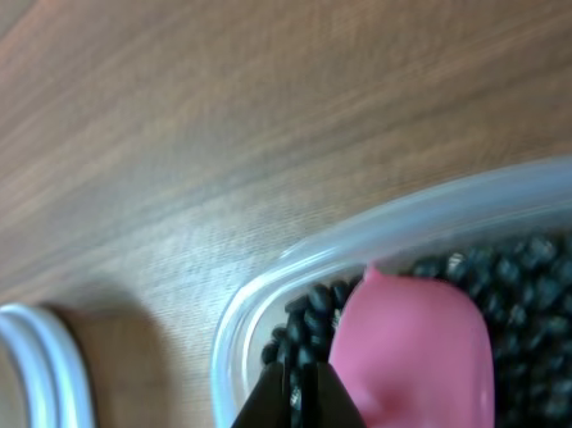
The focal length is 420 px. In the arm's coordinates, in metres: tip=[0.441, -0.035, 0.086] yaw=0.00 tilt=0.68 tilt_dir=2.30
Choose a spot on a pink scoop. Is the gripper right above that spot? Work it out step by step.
Pink scoop: at (423, 409)
Spot straight below the gripper: (372, 342)
Gap right in the picture ≈ 0.017 m
Gap up in the picture ≈ -0.017 m
Picture right, in the arm's axes = (cos(yaw), sin(yaw)) = (cos(0.00), sin(0.00)) = (1.000, 0.000)
Picture up, in the arm's axes = (-sin(yaw), cos(yaw)) = (0.000, 1.000)
Move = gap right * picture right + gap up * picture up = 0.017 * (1.000, 0.000) + (-0.017) * (0.000, 1.000) = (0.017, -0.017) m
Goal = tip + move = (0.441, -0.035) + (0.017, -0.017) = (0.458, -0.052) m
Distance to move = sqrt(0.017^2 + (-0.017)^2) = 0.024 m
Lined up (within 0.02 m)? 0.024 >= 0.02, so no
